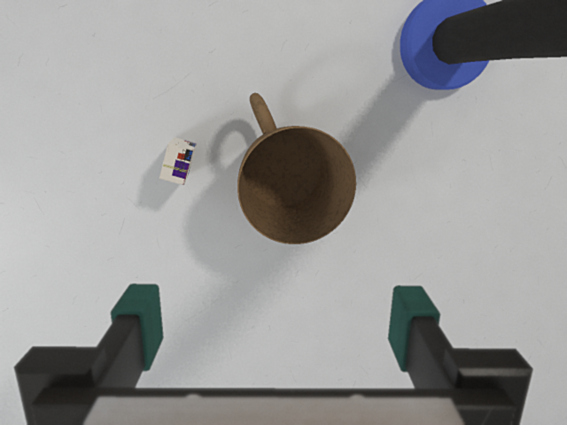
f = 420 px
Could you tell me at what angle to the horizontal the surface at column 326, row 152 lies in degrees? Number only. 83
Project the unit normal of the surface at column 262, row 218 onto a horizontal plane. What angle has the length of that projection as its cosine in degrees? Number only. 6
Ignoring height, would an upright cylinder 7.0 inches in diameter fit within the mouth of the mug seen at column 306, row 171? nope
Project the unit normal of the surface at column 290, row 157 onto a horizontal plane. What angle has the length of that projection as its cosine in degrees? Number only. 90
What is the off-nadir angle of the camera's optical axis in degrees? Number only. 18
